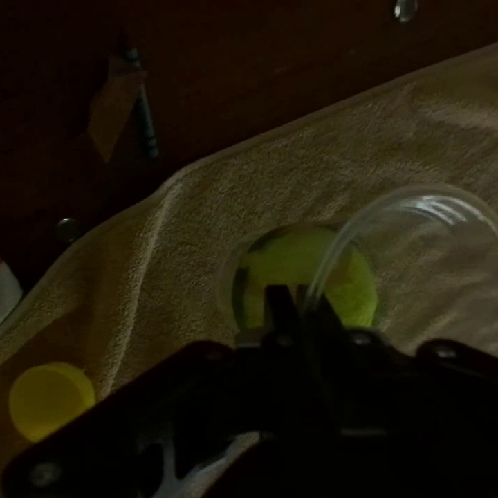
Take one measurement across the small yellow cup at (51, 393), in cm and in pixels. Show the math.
Actual size ~ 6.0 cm
Edge pixels: (11, 420), (84, 372)
Size in the image = sqrt((84 - 11)**2 + (420 - 372)**2) = 87 px
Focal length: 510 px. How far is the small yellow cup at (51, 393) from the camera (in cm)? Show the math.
Distance from the camera = focal length * actual size / size in the image = 510 * 6.0 / 87 = 35.2 cm
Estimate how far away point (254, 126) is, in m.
0.40
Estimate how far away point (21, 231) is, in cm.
34.8
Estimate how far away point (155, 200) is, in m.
0.36
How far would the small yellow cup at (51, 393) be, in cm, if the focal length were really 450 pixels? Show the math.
Distance from the camera = focal length * actual size / size in the image = 450 * 6.0 / 87 = 31.0 cm
